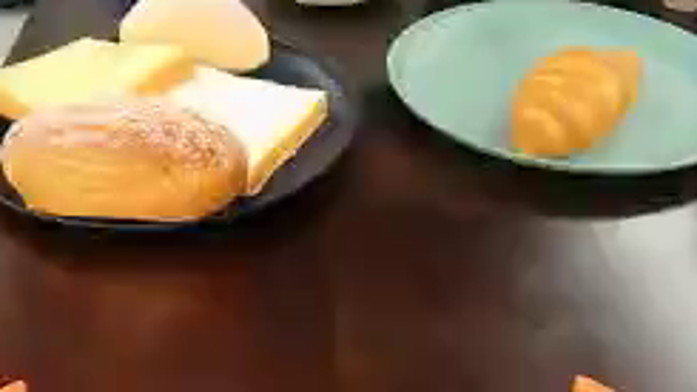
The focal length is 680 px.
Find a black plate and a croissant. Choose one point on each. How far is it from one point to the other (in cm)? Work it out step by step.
Black plate: pixel (337, 146), depth ~ 42.9 cm
Croissant: pixel (578, 100), depth ~ 42.0 cm
Gap in the image plane ~ 15.1 cm
Depth gap = 42.9 - 42.0 = 0.9 cm
Distance = sqrt(gap in the image plane**2 + depth gap**2) = sqrt(15.1**2 + 0.9**2) = 15.1 cm
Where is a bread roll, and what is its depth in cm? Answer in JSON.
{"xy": [123, 160], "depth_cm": 34.1}
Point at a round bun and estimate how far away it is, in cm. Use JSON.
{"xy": [194, 26], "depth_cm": 48.9}
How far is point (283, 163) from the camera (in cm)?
42.3
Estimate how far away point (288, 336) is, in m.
0.32
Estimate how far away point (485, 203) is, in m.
0.40
